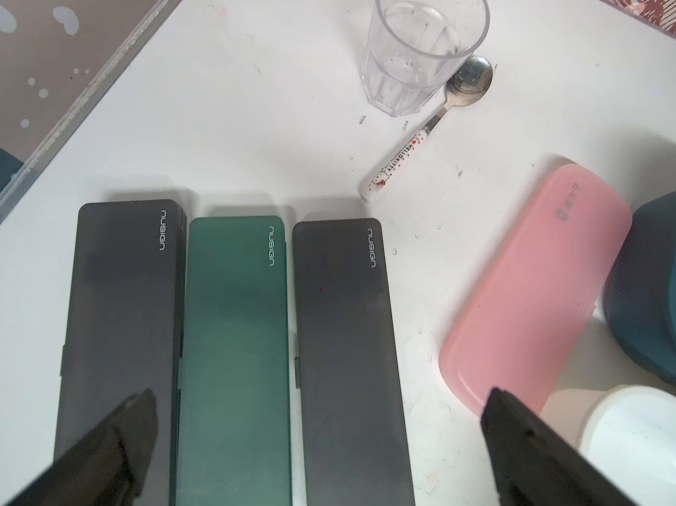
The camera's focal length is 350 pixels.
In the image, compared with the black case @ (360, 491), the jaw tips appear higher.
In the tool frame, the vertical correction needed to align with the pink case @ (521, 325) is 11.0 centimeters down.
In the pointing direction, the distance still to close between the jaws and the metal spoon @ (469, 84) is 27.2 centimeters.
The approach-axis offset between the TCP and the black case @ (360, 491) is 6.0 centimeters.
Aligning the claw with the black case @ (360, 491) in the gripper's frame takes 2.5 centimeters right and 16.0 centimeters down.
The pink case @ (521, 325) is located 23.6 centimeters from the end effector's fingertips.
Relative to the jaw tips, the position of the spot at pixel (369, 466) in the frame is lower.
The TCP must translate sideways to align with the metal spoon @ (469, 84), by 13.5 centimeters right.
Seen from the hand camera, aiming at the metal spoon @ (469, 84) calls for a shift up.
